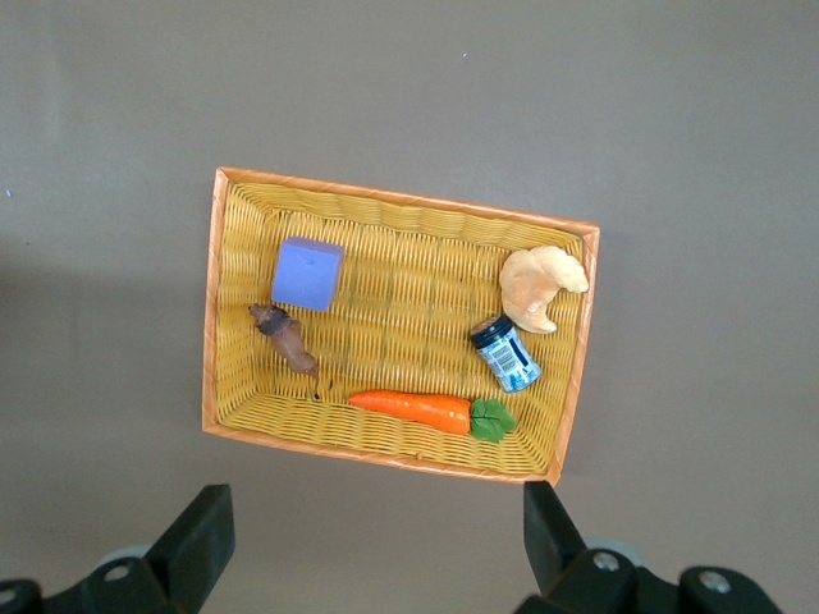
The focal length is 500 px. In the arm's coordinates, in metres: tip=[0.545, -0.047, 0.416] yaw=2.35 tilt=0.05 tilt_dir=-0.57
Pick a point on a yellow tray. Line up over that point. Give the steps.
Yellow tray: pixel (243, 243)
Where the gripper would land: (416, 315)
Error right in the image ≈ -0.185 m
Error up in the image ≈ 0.086 m
Image right, in the arm's axes = (cos(yaw), sin(yaw)) = (cos(2.35), sin(2.35)) = (-0.703, 0.711)
Image up, in the arm's axes = (-sin(yaw), cos(yaw)) = (-0.711, -0.703)
Move = error right · image right + error up · image up = -0.185 · (-0.703, 0.711) + 0.086 · (-0.711, -0.703) = (0.069, -0.192) m
Goal = tip + move = (0.545, -0.047) + (0.069, -0.192) = (0.614, -0.239) m
Distance to move = √(0.069² + (-0.192)²) = 0.204 m
Lined up already (within 0.02 m)? 0.204 ≥ 0.02, so no
